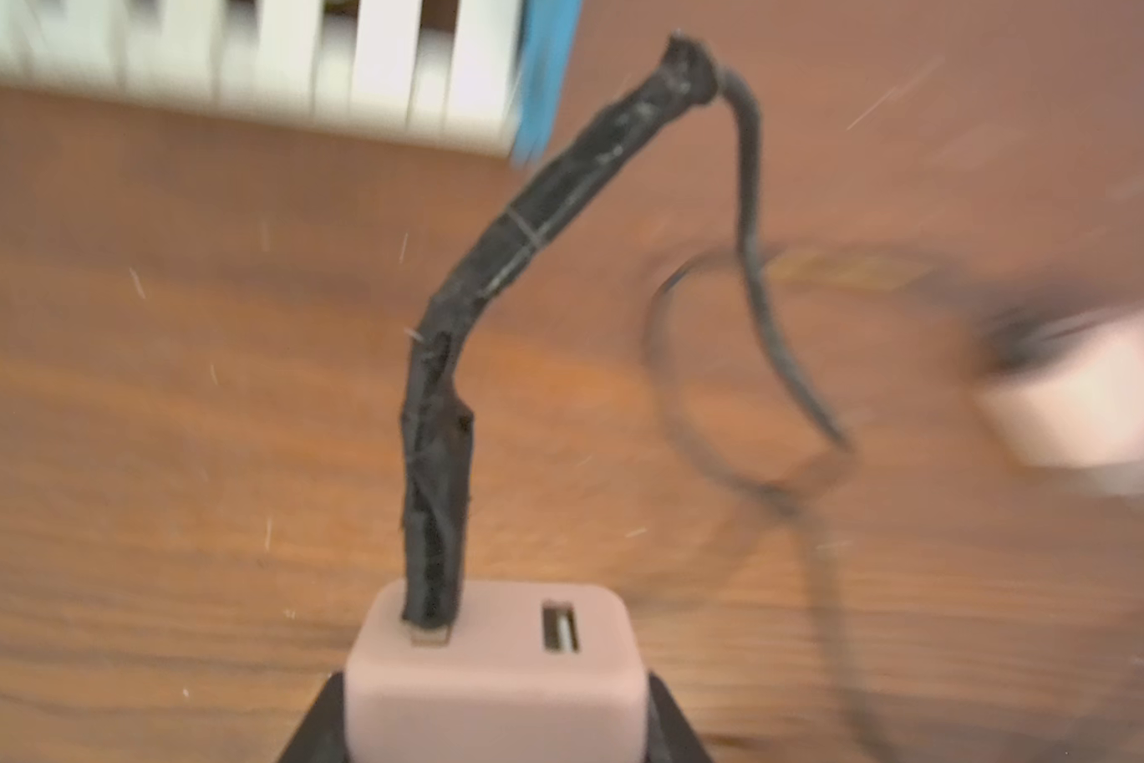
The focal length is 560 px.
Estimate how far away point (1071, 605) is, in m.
0.216
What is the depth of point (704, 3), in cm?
20.7
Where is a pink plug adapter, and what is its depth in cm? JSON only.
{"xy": [499, 713], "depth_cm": 7.4}
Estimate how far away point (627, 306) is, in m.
0.209
